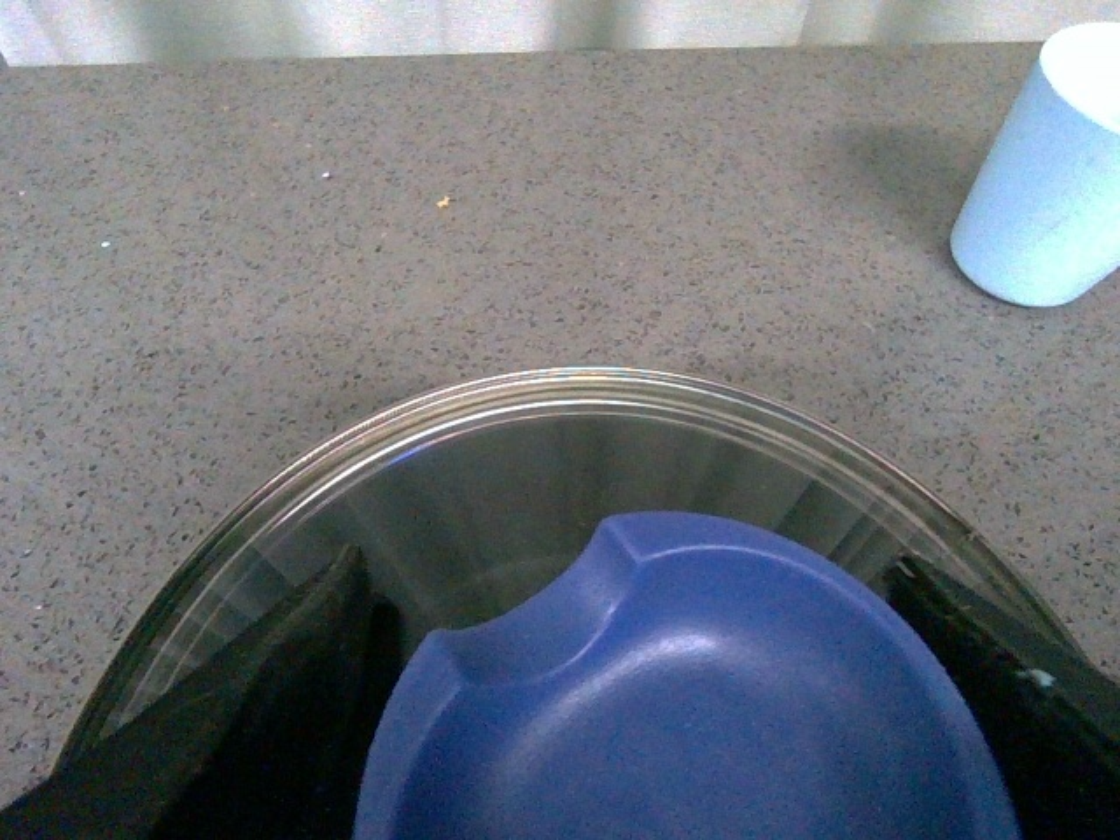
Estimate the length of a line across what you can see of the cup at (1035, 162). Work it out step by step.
Real size ≈ 9.1 cm
Endpoints: (1035, 63), (1035, 307)
Size in pixels = 307 - 63 = 244 px
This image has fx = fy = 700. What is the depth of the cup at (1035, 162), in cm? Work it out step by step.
Distance from the camera = focal length * real size / size in pixels = 700 * 9.1 / 244 = 26.1 cm
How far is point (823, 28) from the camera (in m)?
0.396
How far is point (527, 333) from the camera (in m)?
0.264
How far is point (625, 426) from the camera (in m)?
0.144
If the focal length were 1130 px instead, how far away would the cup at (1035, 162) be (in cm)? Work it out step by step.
Distance from the camera = focal length * real size / size in pixels = 1130 * 9.1 / 244 = 42.1 cm
